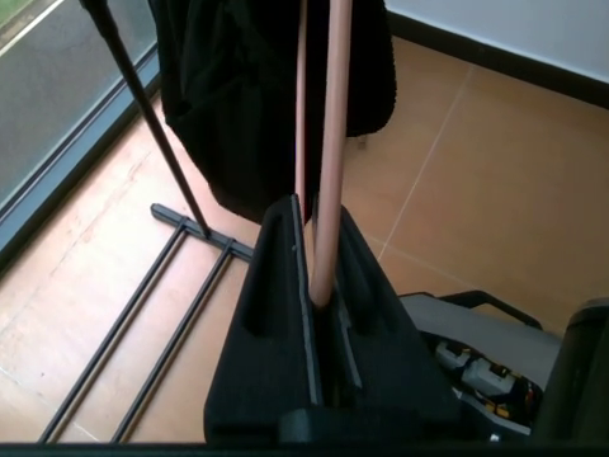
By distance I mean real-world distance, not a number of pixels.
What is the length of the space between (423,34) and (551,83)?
0.487m

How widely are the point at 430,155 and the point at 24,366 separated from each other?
139.3cm

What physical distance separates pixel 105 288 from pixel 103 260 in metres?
0.093

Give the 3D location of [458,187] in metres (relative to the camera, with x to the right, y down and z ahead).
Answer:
(0.489, -0.132, 1.356)

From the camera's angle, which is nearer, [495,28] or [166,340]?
[166,340]

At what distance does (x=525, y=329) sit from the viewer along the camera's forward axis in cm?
89.1

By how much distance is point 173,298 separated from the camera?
1.178 meters

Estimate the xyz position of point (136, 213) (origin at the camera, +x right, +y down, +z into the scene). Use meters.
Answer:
(-0.548, -0.047, 1.301)

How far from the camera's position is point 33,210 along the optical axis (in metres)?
1.225

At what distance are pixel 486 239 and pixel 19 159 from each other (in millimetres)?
1441

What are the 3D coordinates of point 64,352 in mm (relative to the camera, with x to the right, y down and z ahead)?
(-678, 349, 1106)

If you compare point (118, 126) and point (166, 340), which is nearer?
point (166, 340)

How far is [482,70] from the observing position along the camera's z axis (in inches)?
62.25

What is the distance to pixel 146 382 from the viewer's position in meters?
1.063

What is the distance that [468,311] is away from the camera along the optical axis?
911mm

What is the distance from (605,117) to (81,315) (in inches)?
71.50

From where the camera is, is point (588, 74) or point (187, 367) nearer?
point (187, 367)

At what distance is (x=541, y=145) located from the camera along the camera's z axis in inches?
56.15

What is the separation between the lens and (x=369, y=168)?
4.550ft

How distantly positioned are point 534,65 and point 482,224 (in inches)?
25.13

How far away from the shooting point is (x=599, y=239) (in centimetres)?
128.1
